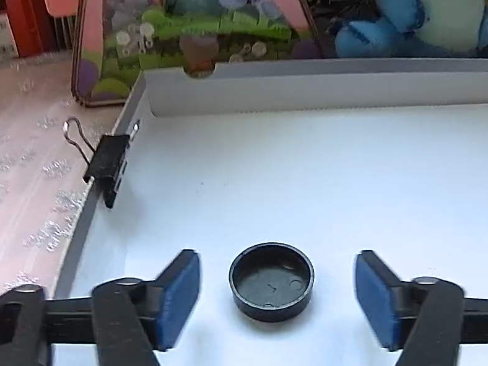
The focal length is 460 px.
To grasp the black cap at pixel x=272, y=282, the gripper must open about 3.3 centimeters.
The distance separating the black cap at pixel x=272, y=282 and the white tray at pixel x=408, y=87 is roughly 16.7 centimeters.
